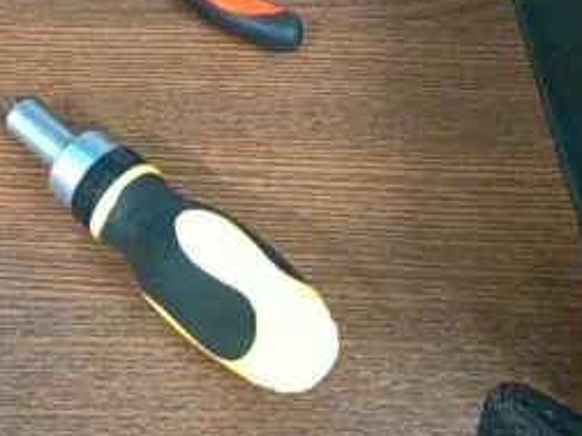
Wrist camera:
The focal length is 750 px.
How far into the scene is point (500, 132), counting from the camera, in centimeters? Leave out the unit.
24.4

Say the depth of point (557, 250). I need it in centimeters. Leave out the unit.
22.9

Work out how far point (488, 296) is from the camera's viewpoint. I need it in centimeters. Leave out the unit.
21.9

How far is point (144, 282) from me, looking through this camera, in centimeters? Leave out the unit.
18.3

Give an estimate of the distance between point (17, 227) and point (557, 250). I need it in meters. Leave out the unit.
0.152

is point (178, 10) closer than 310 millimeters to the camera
Yes

